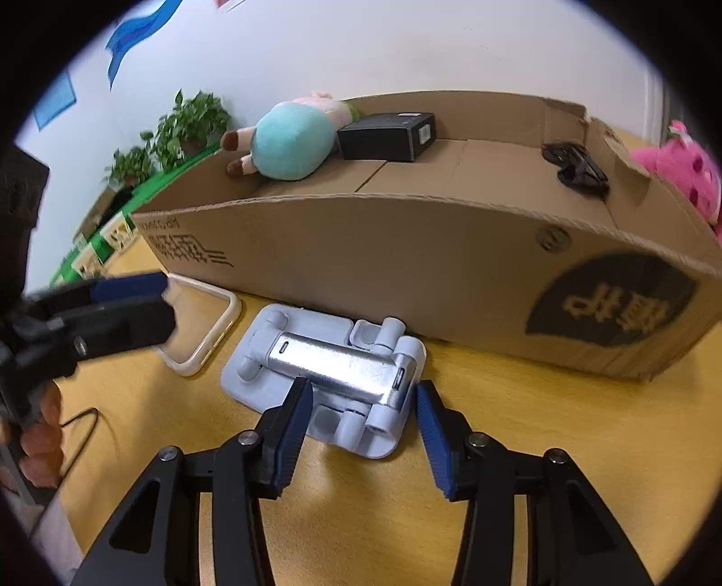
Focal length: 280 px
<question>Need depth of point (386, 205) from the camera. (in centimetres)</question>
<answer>~8.3 centimetres</answer>
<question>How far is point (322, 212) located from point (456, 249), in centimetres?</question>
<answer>~4.9 centimetres</answer>
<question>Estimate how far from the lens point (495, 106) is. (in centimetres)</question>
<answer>~27.2 centimetres</answer>
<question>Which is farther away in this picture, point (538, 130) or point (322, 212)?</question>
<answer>point (538, 130)</answer>
